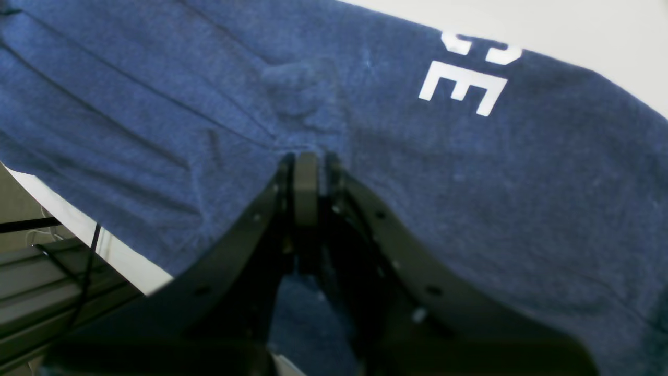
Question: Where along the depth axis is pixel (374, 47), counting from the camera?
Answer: 5.9 inches

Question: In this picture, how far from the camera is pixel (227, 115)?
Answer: 6.7 inches

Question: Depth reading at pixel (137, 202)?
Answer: 7.3 inches

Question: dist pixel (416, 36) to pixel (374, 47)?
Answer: 0.8 inches

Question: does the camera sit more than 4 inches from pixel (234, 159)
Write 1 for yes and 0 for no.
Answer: 1

